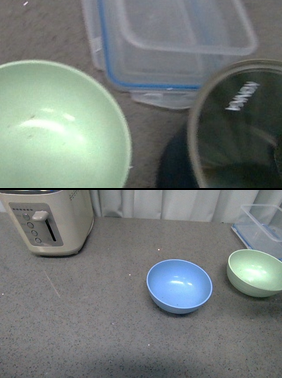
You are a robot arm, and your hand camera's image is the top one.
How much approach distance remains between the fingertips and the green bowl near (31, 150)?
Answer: 134mm
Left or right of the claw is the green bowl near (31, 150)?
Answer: left
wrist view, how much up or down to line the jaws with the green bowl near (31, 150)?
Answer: 135mm down
